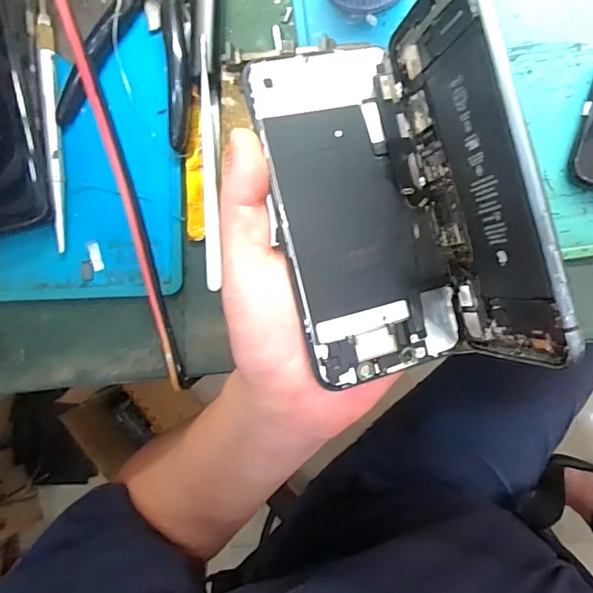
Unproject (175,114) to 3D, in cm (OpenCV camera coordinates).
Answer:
(-6.4, -9.9, 25.8)

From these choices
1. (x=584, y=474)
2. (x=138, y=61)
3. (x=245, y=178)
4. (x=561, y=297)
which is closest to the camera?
(x=561, y=297)

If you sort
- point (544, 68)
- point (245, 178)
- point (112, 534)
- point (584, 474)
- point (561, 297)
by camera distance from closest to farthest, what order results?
point (561, 297) → point (245, 178) → point (544, 68) → point (112, 534) → point (584, 474)

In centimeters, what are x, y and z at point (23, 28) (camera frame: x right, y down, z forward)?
(-15.5, -15.4, 28.0)

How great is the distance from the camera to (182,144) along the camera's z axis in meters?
0.264

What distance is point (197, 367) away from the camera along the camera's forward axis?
0.924 ft

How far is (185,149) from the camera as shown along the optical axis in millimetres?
266

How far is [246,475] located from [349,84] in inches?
8.52

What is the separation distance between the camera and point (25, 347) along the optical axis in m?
0.298

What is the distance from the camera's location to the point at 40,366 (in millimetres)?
294

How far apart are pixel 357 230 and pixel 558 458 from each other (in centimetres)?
87.8

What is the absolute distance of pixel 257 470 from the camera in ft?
0.906

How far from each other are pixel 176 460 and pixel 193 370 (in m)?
0.068

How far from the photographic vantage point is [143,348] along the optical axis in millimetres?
281

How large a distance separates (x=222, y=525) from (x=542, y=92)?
1.025 ft

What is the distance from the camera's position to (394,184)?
0.213m

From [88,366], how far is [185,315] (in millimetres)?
63

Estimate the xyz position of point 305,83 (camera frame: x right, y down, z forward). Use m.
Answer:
(0.004, -0.095, 0.207)

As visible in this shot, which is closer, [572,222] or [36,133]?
[572,222]

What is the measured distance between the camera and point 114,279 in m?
0.283

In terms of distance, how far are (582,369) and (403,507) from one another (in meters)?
0.235

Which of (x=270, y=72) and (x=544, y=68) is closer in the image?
(x=270, y=72)

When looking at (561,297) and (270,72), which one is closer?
(561,297)
